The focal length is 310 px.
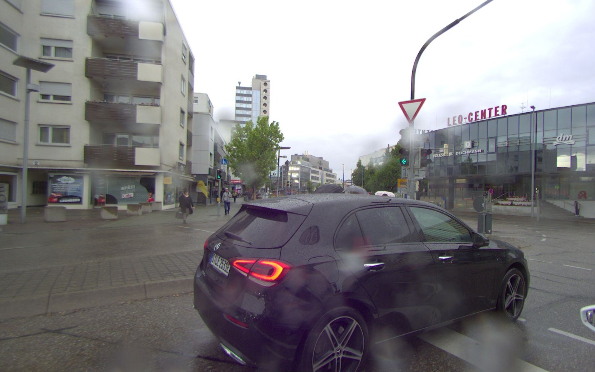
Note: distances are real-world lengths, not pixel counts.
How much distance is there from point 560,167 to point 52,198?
4736 centimetres

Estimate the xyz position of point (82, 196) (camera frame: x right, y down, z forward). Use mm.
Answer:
(-14563, 528, 20455)

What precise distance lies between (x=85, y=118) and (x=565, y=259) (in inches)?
997

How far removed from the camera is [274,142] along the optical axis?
98.6ft

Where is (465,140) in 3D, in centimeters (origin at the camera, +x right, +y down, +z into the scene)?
(2298, -631, 4229)

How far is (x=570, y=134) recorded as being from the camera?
110ft

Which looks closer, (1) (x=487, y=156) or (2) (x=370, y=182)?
(1) (x=487, y=156)

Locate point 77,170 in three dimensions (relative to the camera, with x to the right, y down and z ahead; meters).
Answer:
(-14.71, -1.16, 20.22)

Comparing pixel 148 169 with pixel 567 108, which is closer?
pixel 148 169

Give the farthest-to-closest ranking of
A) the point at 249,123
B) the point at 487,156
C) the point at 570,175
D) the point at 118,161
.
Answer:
the point at 570,175 → the point at 487,156 → the point at 249,123 → the point at 118,161

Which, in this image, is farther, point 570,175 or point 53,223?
point 570,175

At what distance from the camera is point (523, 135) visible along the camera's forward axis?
36615mm

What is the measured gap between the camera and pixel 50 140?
2025 centimetres

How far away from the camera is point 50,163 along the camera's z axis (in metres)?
20.2

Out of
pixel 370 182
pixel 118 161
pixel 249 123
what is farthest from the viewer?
pixel 370 182

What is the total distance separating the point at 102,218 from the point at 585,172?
48.6 metres

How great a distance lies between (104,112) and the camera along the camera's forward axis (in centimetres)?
2030

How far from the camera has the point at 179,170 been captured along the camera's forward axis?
26.8 metres

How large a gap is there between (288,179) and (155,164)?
11957 mm

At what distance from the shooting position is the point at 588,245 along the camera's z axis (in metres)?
10.4

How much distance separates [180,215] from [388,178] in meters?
58.9

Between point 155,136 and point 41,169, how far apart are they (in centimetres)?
733

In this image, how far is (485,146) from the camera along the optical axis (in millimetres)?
40178
